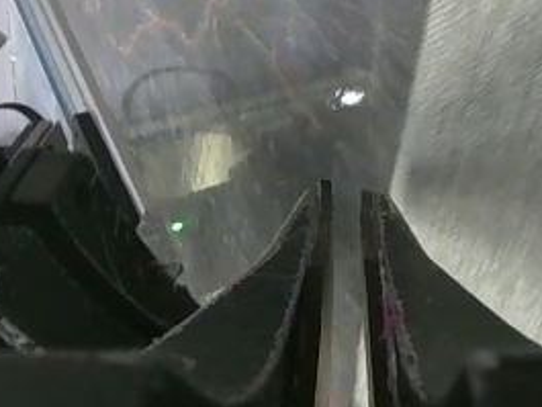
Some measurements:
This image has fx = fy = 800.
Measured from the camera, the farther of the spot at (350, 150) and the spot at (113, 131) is the spot at (113, 131).
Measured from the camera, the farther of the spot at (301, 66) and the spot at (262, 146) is the spot at (262, 146).
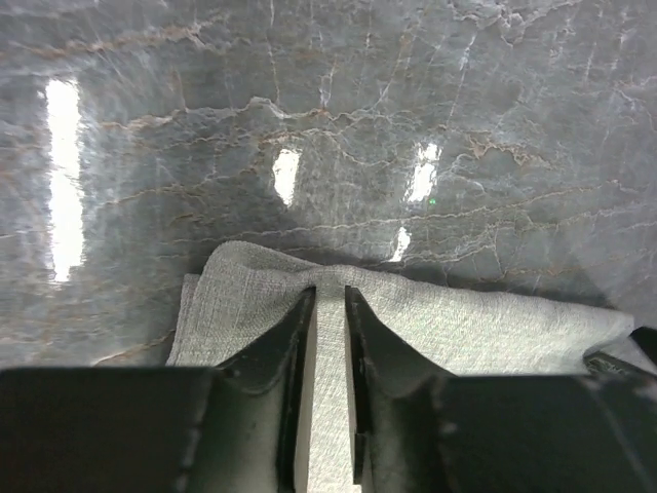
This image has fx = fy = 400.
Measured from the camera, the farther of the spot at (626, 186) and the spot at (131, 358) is the spot at (626, 186).
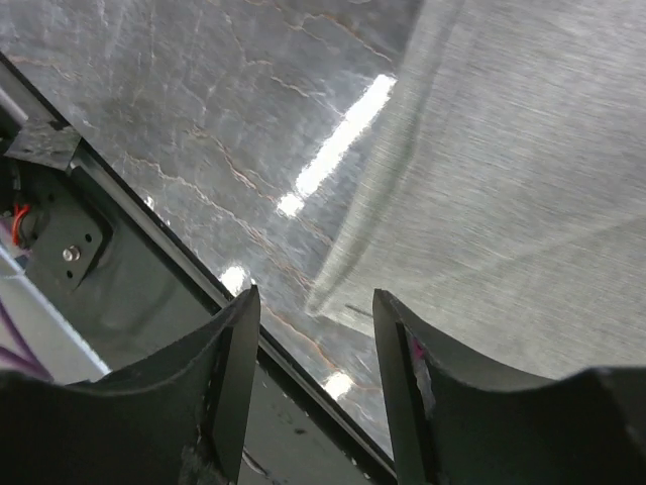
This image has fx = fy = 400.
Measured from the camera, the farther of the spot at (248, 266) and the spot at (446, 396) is the spot at (248, 266).
